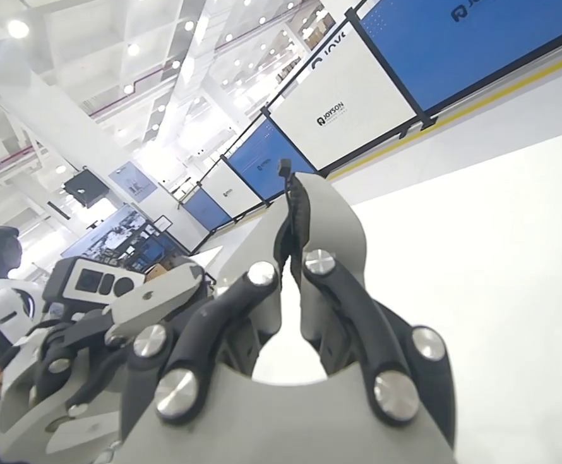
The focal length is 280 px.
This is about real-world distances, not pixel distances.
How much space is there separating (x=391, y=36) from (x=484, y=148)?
3.309 ft

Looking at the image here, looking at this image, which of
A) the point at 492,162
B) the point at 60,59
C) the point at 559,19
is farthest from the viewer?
the point at 60,59

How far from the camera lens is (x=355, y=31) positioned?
1859 mm

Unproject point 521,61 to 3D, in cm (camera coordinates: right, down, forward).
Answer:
(149.3, -104.9, 143.8)

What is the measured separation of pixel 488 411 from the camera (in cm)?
21.5

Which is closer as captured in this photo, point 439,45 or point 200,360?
point 200,360

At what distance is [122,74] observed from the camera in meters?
4.329

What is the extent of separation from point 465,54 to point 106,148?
3611mm

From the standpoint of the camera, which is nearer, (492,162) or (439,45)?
(492,162)

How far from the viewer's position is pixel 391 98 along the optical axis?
6.799 feet

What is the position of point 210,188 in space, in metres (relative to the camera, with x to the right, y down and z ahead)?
(-1.006, -0.673, 4.245)

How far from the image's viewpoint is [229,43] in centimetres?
516.1

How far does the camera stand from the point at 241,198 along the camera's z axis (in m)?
4.030

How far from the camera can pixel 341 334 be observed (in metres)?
0.079

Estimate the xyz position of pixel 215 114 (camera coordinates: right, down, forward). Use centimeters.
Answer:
(-131.1, -240.8, 560.3)

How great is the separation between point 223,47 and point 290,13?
1544 mm

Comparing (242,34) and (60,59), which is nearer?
(60,59)

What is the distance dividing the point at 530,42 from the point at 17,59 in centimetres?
429.1

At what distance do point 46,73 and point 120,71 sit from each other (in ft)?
3.269

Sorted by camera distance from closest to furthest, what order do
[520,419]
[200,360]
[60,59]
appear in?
1. [200,360]
2. [520,419]
3. [60,59]

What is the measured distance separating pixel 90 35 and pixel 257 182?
8.893 feet

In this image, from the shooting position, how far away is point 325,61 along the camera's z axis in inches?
84.98

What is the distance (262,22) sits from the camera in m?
5.173
